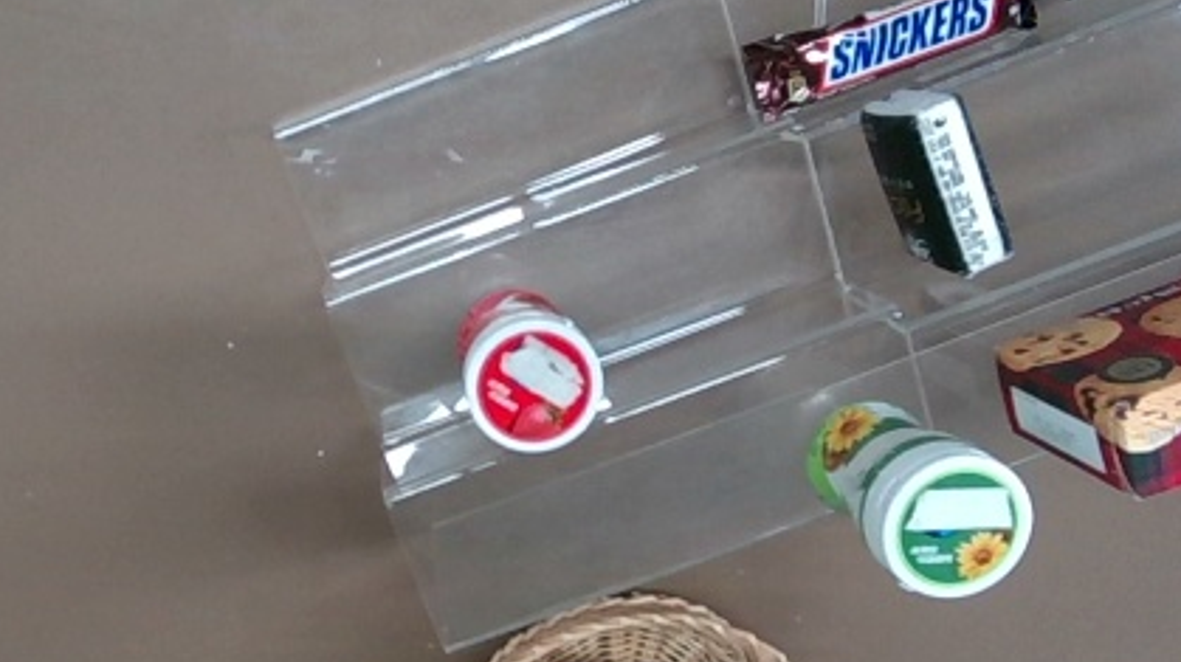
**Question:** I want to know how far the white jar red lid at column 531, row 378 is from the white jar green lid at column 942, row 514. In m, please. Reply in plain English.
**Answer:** As the crow flies, the white jar red lid at column 531, row 378 to the white jar green lid at column 942, row 514 is 0.143 m.

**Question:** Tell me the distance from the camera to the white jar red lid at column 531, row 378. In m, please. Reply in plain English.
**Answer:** Judging by eye, the white jar red lid at column 531, row 378 is 0.404 m from the camera.

